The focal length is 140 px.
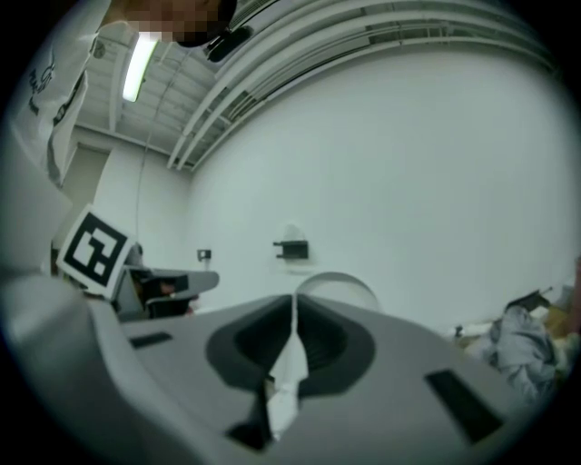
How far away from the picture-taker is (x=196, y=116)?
1128mm

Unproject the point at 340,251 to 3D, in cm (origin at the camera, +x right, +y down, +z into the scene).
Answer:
(22.6, 11.0, 63.1)

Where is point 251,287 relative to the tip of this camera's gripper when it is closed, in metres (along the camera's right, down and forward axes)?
(-0.309, 0.385, 0.832)

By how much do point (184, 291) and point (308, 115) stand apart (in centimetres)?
119.6

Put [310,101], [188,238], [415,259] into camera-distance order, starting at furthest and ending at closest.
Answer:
[188,238] > [310,101] > [415,259]

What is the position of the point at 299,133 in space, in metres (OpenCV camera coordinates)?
(0.039, -0.682, 0.872)

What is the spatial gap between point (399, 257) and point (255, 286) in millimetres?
888

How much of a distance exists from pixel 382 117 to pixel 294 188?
2.231 ft

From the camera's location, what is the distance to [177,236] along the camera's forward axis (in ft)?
6.335

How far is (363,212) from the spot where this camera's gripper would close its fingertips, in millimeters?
603

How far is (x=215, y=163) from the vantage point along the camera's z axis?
1.641 meters

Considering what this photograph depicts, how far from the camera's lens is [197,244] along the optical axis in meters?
1.609

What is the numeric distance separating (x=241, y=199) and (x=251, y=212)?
21.3 cm

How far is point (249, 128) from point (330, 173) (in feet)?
3.994

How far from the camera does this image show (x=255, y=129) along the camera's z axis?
47.64 inches

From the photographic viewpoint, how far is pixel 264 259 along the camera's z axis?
0.893m

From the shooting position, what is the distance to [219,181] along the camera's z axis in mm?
1455

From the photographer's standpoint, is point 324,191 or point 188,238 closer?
point 324,191

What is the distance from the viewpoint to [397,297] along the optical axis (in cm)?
46.4

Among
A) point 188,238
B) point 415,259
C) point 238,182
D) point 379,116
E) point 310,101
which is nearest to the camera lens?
point 415,259

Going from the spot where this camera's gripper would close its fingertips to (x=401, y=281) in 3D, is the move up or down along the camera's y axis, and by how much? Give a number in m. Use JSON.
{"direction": "down", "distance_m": 0.173}

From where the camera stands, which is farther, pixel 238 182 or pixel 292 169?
pixel 238 182

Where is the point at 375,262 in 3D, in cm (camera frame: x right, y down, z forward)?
(35.8, 15.2, 53.8)

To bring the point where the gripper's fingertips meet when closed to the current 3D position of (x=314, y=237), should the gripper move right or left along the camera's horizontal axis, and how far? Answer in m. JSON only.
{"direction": "right", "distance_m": 0.117}

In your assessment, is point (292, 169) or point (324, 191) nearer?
point (324, 191)

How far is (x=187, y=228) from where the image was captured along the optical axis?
196.6cm

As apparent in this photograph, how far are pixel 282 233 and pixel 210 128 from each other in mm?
2257
